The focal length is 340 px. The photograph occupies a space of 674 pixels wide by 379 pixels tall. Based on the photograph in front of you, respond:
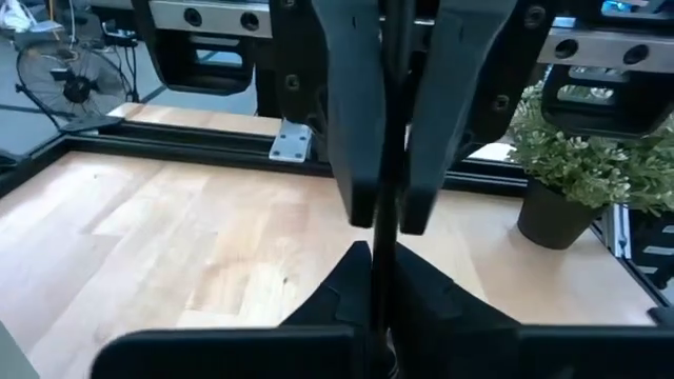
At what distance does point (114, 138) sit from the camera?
0.490 m

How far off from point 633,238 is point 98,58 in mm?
2383

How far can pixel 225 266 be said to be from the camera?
336mm

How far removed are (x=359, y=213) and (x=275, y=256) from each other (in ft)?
1.010

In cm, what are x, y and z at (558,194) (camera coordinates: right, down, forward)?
(24.0, 0.2, 37.0)

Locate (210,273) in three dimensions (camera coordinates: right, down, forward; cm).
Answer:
(-12.5, 7.8, 32.7)

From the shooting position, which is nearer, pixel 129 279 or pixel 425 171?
pixel 425 171

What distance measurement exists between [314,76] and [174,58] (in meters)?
0.061

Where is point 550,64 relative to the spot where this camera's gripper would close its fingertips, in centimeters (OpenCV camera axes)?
(6.4, -6.4, 0.9)

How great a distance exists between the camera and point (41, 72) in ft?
5.994

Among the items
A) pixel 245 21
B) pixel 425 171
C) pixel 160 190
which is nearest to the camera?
pixel 425 171

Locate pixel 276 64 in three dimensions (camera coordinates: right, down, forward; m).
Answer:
(-0.020, -0.041, 0.109)

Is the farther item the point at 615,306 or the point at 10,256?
the point at 615,306

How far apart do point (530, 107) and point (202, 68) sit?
338 mm

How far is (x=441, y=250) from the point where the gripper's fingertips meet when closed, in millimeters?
305

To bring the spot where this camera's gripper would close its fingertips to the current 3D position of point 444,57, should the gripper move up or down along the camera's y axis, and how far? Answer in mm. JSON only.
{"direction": "up", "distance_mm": 47}

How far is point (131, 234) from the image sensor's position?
14.06 inches

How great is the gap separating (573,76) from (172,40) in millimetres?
148

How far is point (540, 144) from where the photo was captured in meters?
0.339

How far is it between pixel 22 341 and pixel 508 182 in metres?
0.562

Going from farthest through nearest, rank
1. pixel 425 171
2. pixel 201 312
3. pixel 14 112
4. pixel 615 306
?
1. pixel 14 112
2. pixel 615 306
3. pixel 201 312
4. pixel 425 171

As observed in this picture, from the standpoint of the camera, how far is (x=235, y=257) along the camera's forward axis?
1.142ft

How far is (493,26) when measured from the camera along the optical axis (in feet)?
0.245

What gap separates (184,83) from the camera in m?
0.131

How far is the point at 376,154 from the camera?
60mm

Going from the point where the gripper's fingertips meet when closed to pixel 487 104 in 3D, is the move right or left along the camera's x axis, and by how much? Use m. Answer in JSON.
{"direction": "right", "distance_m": 0.036}

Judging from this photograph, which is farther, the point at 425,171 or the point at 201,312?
the point at 201,312
